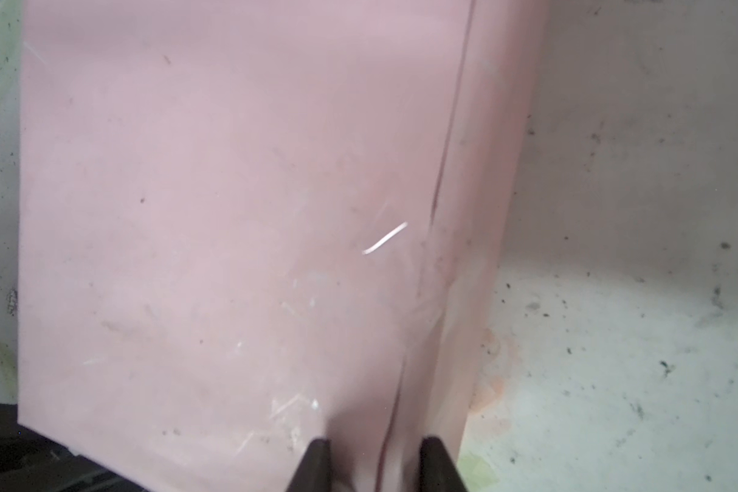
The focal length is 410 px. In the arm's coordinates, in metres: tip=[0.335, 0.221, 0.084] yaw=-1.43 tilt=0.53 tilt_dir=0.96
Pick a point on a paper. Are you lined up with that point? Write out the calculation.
Paper: at (244, 125)
Where the gripper would land: (369, 461)
Offset right in the image ≈ -0.028 m
Offset up in the image ≈ 0.072 m
Image right, in the arm's axes = (cos(yaw), sin(yaw)) = (cos(-1.43), sin(-1.43)) = (0.140, -0.990)
Image up, in the arm's axes = (-sin(yaw), cos(yaw)) = (0.990, 0.140)
Move = offset right * image right + offset up * image up = -0.028 * (0.140, -0.990) + 0.072 * (0.990, 0.140) = (0.067, 0.038) m
New position = tip + move = (0.335, 0.221) + (0.067, 0.038) = (0.402, 0.259) m
Distance to move = sqrt(0.067^2 + 0.038^2) = 0.077 m
Lined up (within 0.02 m)? 0.077 >= 0.02, so no
